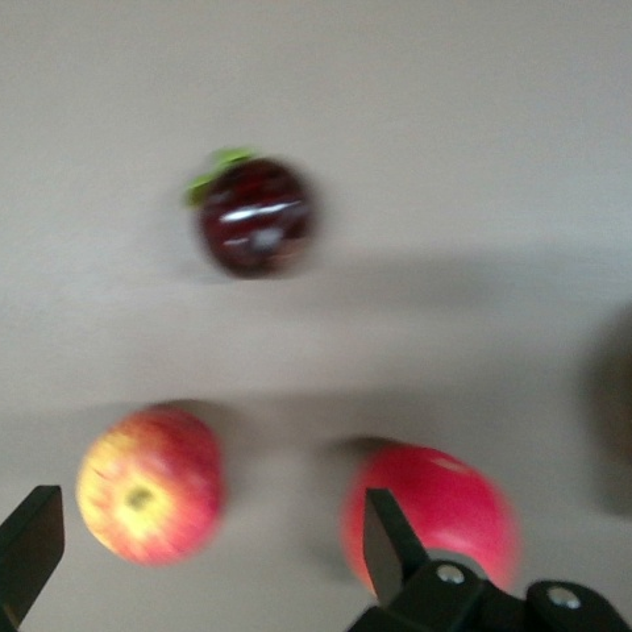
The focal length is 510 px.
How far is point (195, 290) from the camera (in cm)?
29.4
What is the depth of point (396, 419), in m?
0.291
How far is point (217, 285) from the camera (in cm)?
29.3
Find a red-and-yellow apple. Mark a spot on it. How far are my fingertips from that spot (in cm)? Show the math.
Where the fingertips would meet: pixel (213, 514), depth: about 16.4 cm
Red-and-yellow apple: pixel (152, 473), depth: about 24.2 cm
Forward = object depth - fingertip depth = 24.2 - 16.4 = 7.8 cm
Right of the fingertips: about -3.4 cm
Down from the fingertips: about 1.0 cm
Total distance = sqrt(forward^2 + right^2 + down^2) = sqrt(7.8^2 + (-3.4)^2 + 1.0^2) = 8.6 cm
